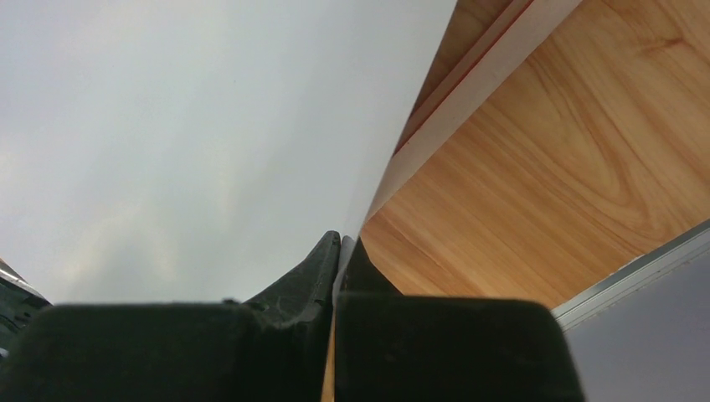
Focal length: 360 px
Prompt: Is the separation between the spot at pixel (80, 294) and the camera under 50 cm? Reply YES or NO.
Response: YES

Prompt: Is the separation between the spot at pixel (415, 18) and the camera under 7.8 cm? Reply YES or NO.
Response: NO

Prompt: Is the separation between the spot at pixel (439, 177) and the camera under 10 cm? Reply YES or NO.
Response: NO

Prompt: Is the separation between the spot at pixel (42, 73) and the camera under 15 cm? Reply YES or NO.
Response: NO

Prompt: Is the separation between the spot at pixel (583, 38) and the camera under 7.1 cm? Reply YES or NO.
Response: NO

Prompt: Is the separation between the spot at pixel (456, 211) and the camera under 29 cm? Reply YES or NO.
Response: YES

